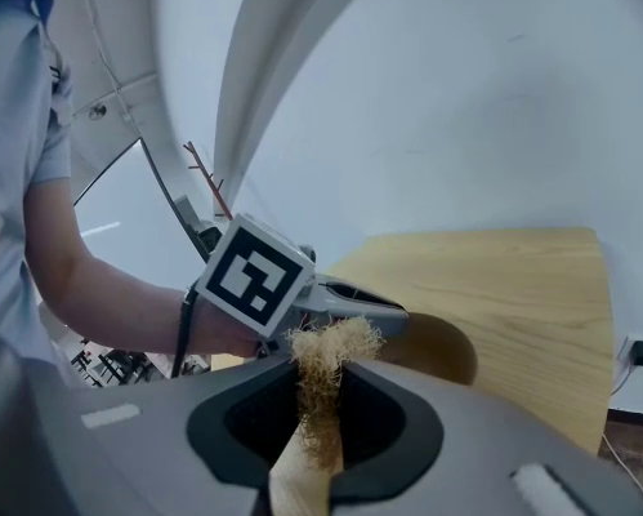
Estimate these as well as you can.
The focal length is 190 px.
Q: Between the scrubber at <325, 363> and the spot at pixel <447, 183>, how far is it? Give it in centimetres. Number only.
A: 43.7
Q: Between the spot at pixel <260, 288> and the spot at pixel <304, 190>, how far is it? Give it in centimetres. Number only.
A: 74.8
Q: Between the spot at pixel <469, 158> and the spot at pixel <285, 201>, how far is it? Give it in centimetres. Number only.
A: 85.8
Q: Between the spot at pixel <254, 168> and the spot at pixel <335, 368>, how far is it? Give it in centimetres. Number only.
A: 119.6
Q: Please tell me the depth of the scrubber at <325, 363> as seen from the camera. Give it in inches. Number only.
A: 3.8
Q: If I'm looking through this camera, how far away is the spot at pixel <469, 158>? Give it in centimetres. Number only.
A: 29.7
